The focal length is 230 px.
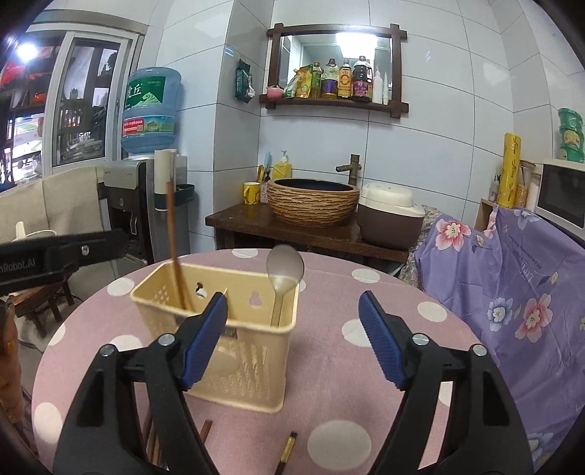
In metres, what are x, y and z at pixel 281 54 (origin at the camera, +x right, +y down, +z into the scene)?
(-0.064, -1.037, 0.974)

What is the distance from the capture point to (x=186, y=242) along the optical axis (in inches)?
40.79

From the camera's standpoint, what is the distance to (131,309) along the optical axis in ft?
1.07

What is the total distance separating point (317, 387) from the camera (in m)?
0.24

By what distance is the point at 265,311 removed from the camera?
21.7 cm

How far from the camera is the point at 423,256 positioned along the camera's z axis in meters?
0.63

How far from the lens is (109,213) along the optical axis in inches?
31.66

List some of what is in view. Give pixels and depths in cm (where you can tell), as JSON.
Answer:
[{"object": "basket", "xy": [249, 380], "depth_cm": 17.6}, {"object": "chopstick", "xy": [173, 249]}, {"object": "spoon", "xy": [285, 270], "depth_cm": 19.3}, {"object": "purple floral cloth", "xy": [512, 292]}, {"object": "basin", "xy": [314, 205], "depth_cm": 77.5}]

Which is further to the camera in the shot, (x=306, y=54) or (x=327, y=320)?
(x=306, y=54)

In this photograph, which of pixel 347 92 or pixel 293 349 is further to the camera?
pixel 347 92

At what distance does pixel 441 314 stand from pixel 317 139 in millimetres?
1000

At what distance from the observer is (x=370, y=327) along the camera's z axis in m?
0.10

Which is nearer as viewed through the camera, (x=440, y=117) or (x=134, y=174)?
(x=134, y=174)

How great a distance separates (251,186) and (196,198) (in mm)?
284

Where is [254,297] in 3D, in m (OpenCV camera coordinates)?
(-0.038, 0.061, 0.215)

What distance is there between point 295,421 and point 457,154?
126.2cm

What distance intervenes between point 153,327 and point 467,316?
80.6 centimetres

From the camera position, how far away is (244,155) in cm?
109.2
